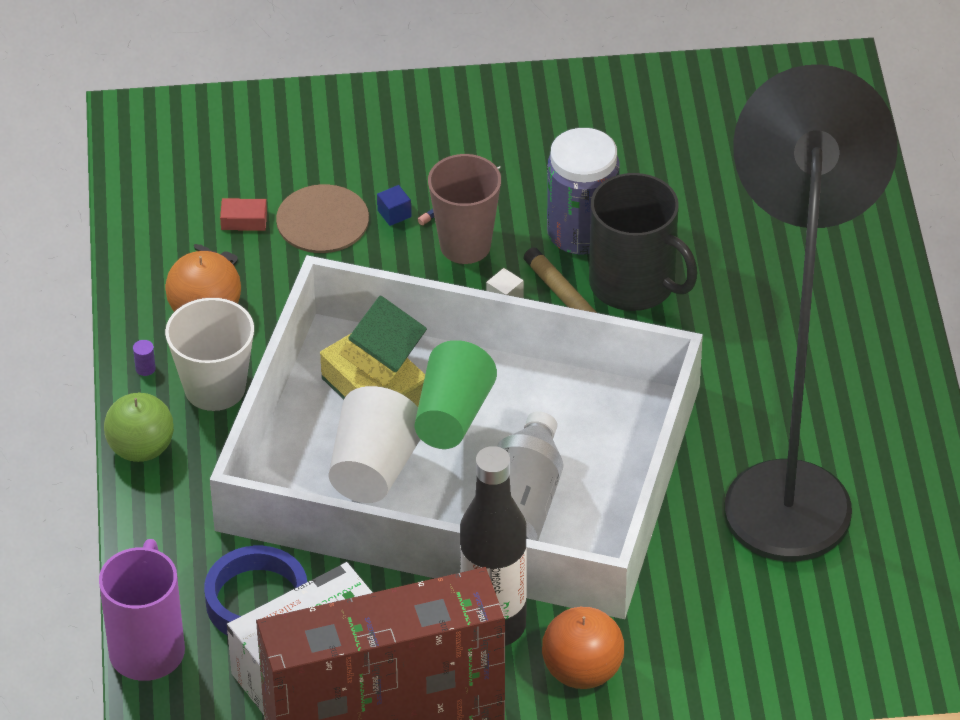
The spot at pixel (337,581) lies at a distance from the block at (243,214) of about 0.54 m.
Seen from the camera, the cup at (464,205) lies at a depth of 3.56 m.
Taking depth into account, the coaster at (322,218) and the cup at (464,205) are 0.19 m apart.
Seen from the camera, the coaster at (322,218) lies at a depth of 3.68 m.
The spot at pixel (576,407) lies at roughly 3.51 m from the camera.
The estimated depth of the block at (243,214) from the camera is 3.66 m.
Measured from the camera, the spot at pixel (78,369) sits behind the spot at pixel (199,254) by 0.93 m.
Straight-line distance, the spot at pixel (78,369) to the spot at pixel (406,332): 1.08 m.
